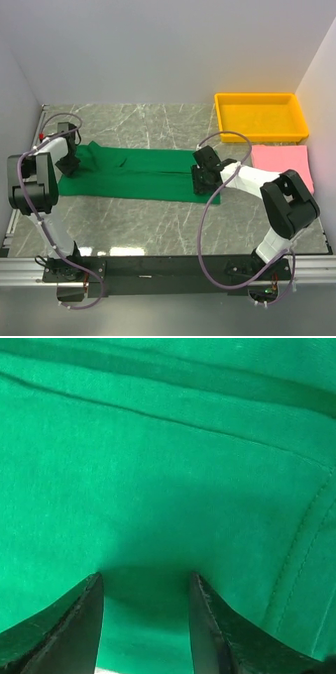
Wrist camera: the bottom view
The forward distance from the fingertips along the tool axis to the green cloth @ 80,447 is 0.9 inches.
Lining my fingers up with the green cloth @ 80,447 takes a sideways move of 0.8 inches to the left.
